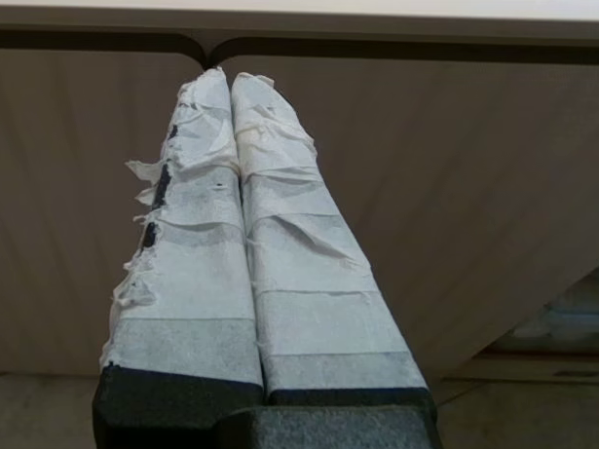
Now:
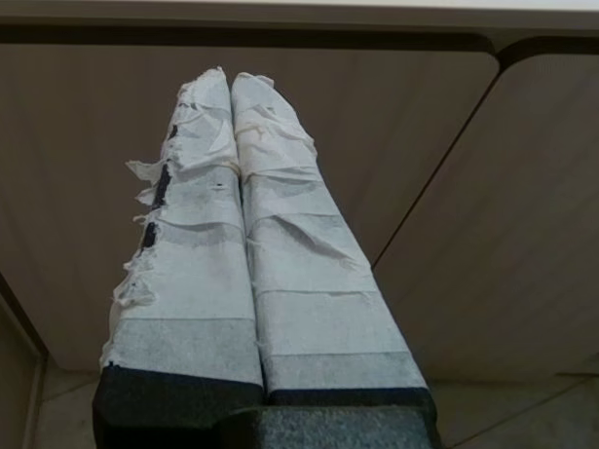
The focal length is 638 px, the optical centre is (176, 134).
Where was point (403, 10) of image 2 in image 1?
[80, 10]
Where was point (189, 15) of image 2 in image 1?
out of view
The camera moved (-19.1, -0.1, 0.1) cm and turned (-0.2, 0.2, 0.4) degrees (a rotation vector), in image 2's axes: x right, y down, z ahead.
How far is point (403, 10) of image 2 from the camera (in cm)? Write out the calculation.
Same point in image 1: (80, 10)
Lens distortion: small
With the camera's turn undone = (80, 10) rotated by (0.2, -0.2, -0.4) degrees = (77, 8)
Shift in x = 77 − 403 = -326 px
Pixels from centre = 77 − 176 = -99 px
Depth = (focal length × move right − pixels from centre × move ahead) ÷ shift = (638 × (-19.1) − (-99) × 0.1) ÷ (-326) = (-12185.8 − (-9.9)) ÷ (-326) = -12175.9 ÷ (-326) = 37.3 cm
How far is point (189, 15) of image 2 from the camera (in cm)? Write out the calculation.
Same point in image 1: out of view, so can't triangulate
Estimated depth ≈ 37.9 cm
